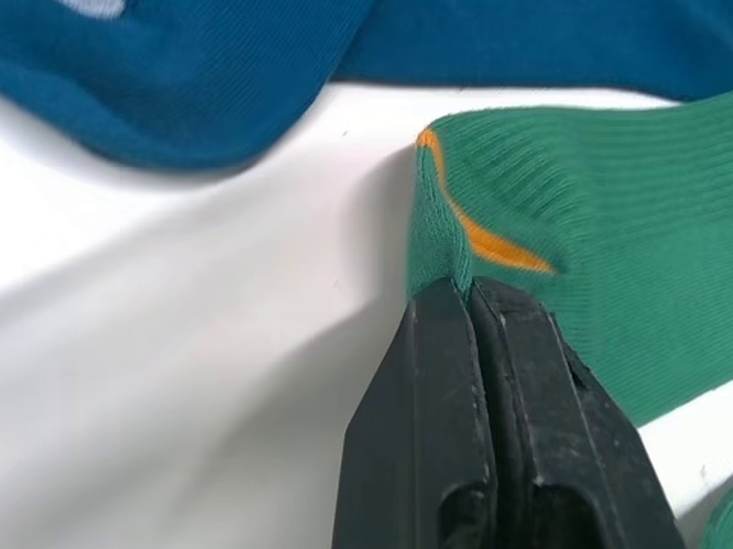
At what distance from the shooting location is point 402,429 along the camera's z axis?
0.202 ft

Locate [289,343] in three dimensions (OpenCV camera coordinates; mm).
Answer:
(-14, 13, 115)

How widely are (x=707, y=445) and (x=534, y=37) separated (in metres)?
0.115

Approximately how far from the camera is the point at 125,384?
0.107m

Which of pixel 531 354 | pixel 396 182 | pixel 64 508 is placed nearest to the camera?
pixel 531 354

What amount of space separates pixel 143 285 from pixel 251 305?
1.9 cm

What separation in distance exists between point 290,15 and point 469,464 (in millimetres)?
107

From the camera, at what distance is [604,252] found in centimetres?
12.9

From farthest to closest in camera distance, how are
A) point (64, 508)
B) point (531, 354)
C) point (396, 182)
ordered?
1. point (396, 182)
2. point (64, 508)
3. point (531, 354)

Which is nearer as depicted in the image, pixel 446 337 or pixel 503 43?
pixel 446 337

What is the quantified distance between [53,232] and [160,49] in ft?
0.135

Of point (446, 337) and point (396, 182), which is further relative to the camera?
point (396, 182)

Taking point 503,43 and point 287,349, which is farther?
point 503,43

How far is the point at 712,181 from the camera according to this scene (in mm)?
153

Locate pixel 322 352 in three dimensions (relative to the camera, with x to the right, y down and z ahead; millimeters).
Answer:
(-8, 15, 116)

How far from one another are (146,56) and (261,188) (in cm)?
3.4

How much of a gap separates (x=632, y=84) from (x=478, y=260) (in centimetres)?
9.4

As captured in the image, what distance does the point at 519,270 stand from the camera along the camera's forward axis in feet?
0.390

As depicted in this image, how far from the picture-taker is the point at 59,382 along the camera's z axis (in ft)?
0.342

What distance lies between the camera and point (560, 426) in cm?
6.0

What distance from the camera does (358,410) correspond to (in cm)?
7.1

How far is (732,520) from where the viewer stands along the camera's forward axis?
0.416ft

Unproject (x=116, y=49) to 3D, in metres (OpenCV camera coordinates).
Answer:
(-0.048, -0.043, 0.116)
